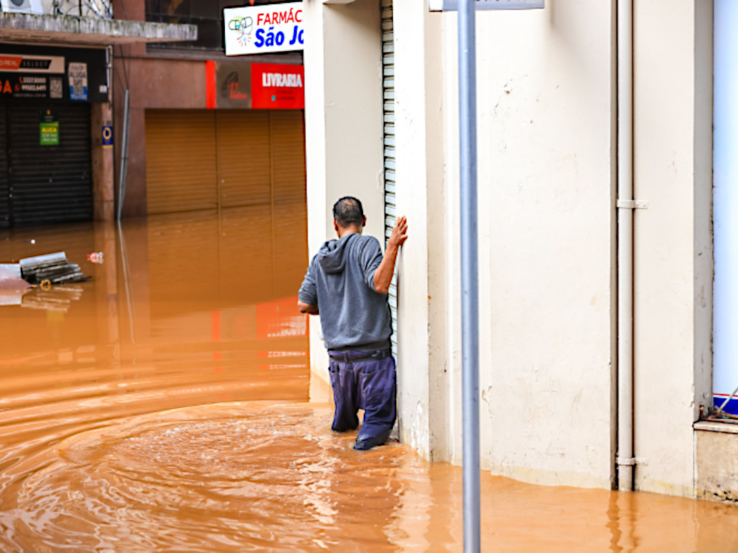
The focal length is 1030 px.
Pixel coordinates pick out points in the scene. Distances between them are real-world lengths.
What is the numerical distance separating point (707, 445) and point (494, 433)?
1.10m

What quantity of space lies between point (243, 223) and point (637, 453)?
16.8 meters

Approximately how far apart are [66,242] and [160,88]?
5941 millimetres

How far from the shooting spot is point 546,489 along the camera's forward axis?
17.1 feet

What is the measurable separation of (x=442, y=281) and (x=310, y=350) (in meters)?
3.36

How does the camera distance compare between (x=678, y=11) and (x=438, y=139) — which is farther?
(x=438, y=139)

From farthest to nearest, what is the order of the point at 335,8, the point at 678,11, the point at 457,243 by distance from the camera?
the point at 335,8, the point at 457,243, the point at 678,11

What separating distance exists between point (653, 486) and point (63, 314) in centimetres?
787

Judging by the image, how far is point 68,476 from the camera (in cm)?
569

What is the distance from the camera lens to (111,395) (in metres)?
7.79

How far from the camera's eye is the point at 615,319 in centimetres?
498

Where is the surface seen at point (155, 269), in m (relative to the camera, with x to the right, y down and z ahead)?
(-3.06, -0.09, 14.67)

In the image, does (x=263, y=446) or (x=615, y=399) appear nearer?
(x=615, y=399)

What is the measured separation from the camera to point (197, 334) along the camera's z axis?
10156mm

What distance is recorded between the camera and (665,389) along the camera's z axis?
4897 millimetres

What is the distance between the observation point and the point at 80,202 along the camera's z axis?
860 inches

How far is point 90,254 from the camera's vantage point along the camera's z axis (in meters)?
16.1

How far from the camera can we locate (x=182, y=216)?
909 inches

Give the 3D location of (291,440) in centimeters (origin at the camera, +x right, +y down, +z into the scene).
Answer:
(-48, 102, 634)

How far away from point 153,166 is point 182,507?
62.2 ft

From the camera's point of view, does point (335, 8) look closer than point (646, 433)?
No

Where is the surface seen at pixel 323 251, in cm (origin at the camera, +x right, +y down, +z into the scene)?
(-27, -14, 599)

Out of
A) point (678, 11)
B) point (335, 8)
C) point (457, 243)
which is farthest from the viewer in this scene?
point (335, 8)
